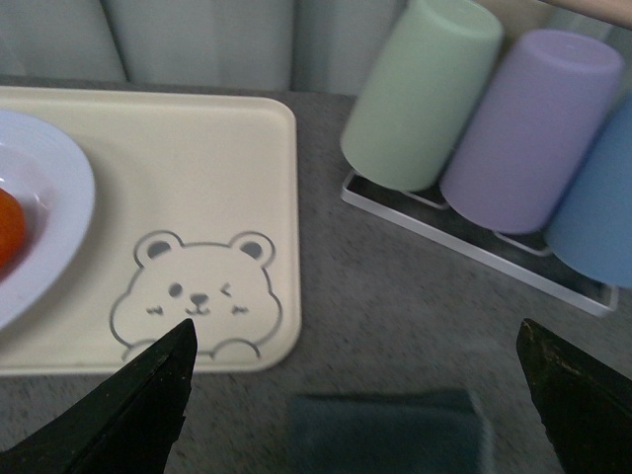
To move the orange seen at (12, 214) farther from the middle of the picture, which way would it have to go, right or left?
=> left
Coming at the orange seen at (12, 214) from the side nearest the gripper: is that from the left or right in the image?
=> right
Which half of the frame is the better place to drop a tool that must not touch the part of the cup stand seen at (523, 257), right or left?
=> left
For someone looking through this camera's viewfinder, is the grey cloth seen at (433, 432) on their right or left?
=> right
